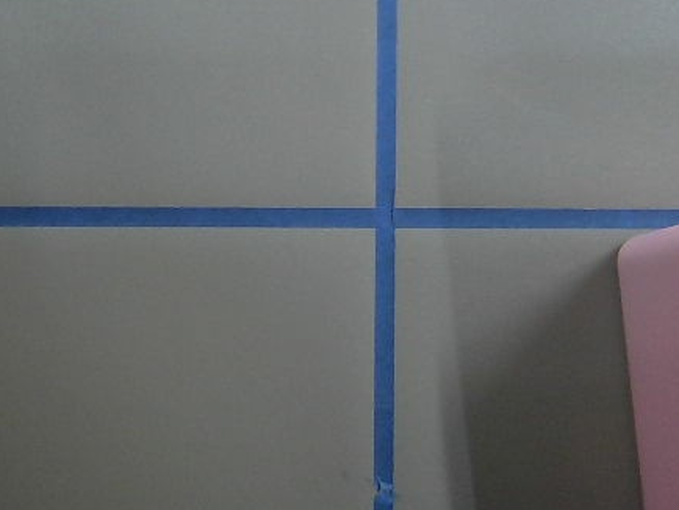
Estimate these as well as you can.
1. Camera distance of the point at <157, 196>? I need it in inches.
14.2in
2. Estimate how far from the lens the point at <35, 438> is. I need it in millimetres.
357mm
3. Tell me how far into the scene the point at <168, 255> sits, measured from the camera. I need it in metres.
0.361m
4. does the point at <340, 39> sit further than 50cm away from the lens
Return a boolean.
False
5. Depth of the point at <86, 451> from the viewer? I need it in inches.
14.1in
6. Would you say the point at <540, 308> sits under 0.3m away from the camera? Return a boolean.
False
